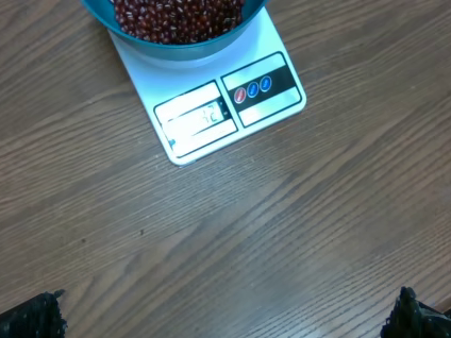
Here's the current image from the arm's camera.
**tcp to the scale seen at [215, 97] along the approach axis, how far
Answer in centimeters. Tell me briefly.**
27.6 cm from the fingertips.

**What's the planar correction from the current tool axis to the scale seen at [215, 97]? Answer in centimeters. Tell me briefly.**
Just 1.6 cm to the left and 0.7 cm up.

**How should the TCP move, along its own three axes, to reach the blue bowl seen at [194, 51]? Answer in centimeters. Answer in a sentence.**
Move 3.0 cm to the left, 5.2 cm up and 23.2 cm forward.

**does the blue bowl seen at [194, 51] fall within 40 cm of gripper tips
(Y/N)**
Y

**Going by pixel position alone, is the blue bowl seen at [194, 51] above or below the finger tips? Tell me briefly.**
The blue bowl seen at [194, 51] appears above the finger tips in the camera image.

